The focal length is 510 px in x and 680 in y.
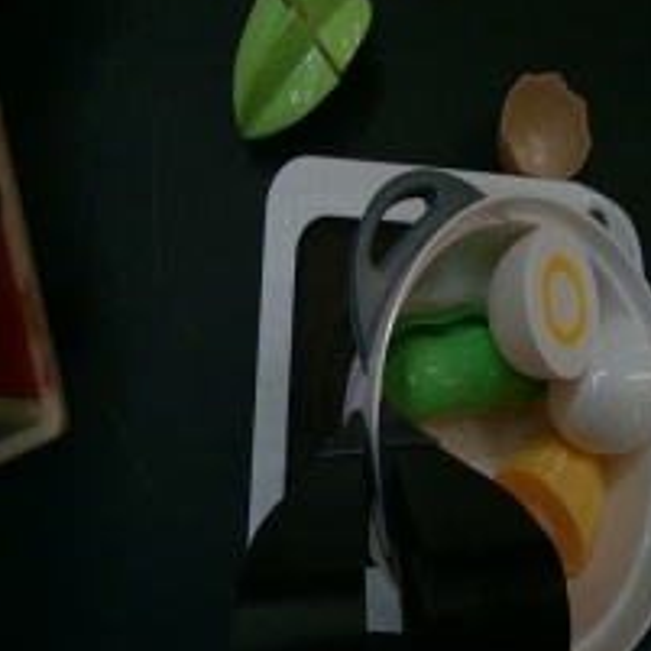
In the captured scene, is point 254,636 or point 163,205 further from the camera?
point 163,205

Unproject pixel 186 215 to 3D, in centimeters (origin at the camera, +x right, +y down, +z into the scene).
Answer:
(-6.5, -3.9, 24.4)

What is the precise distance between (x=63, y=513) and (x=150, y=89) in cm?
15.3

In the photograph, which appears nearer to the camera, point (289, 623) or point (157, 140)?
point (289, 623)

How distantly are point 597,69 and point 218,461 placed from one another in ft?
0.80

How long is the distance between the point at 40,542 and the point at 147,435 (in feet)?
0.19

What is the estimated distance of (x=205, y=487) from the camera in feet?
0.76

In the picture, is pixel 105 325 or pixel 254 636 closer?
pixel 254 636

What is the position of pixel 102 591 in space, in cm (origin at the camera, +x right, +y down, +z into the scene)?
(-9.8, 8.8, 22.6)

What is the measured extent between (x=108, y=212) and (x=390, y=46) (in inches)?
5.91

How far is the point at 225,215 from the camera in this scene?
0.802 feet

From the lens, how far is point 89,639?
22.4cm

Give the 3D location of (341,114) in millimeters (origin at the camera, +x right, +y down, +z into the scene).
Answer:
(8, -78, 253)

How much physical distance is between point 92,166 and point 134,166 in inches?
0.76

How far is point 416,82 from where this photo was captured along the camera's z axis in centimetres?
25.7

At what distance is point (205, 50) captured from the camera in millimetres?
255

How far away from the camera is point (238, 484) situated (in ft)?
0.76

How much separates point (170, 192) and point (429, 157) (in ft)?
0.41

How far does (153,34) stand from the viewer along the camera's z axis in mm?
256

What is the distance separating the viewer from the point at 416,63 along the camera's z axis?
0.848 ft

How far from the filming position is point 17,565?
0.23 meters
